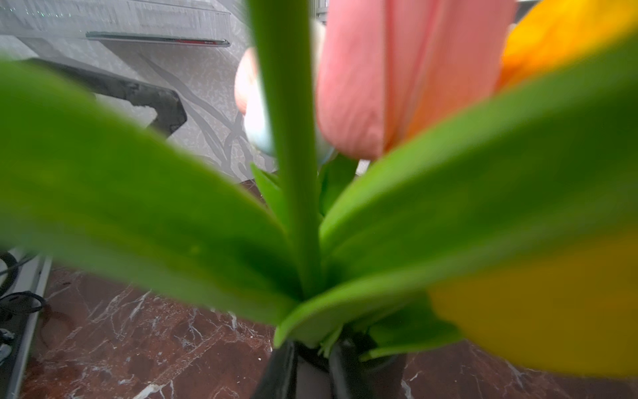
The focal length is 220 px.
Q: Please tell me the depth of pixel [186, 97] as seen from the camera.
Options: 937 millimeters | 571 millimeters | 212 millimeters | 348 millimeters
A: 571 millimeters
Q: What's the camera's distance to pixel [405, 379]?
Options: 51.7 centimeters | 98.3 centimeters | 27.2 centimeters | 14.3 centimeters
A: 27.2 centimeters
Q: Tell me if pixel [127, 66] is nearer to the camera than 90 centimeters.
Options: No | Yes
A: Yes
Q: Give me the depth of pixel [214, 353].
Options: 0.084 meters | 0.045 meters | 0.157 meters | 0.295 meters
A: 0.295 meters
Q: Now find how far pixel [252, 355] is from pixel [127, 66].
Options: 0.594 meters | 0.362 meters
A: 0.594 meters
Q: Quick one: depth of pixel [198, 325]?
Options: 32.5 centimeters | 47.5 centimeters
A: 32.5 centimeters
